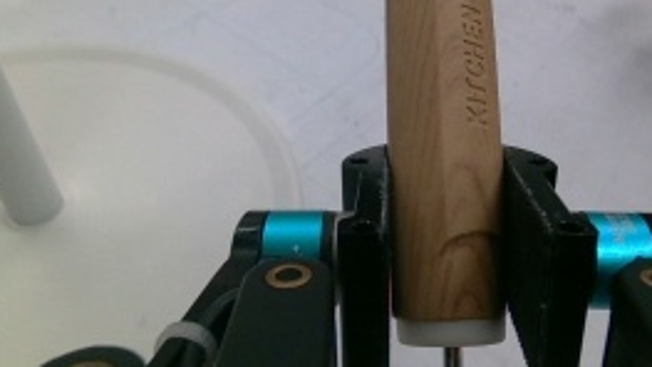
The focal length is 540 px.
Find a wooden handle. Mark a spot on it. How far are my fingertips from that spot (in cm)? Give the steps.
Where the fingertips would meet: pixel (437, 204), depth ≈ 11.4 cm
Wooden handle: pixel (444, 117), depth ≈ 8.6 cm
Ahead = object depth - fingertip depth = 8.6 - 11.4 = -2.8 cm
Right of the fingertips ≈ -0.1 cm
Down from the fingertips ≈ -1.5 cm
Straight-line distance = √(ahead² + right² + down²) = √((-2.8)² + (-0.1)² + (-1.5)²) = 3.2 cm
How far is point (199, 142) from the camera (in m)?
0.249
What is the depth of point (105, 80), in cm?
26.3
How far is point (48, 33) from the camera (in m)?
0.295
